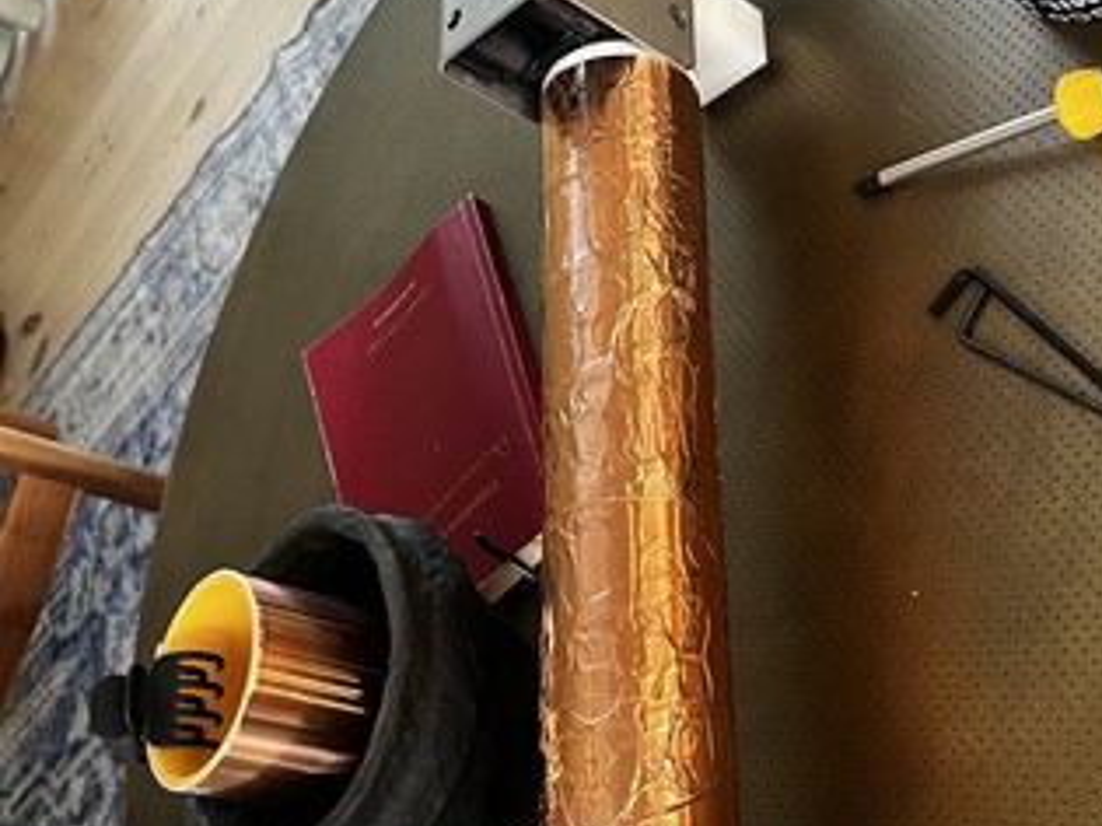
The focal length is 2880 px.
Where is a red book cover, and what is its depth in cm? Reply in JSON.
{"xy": [439, 397], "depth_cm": 122.7}
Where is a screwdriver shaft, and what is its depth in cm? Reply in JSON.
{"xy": [956, 148], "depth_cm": 105.4}
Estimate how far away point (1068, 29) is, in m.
1.05
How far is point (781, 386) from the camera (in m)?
1.10
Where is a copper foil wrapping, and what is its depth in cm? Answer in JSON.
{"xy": [634, 530], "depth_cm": 99.8}
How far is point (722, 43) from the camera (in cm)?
113.6
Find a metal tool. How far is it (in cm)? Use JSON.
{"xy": [1051, 337], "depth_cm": 100.9}
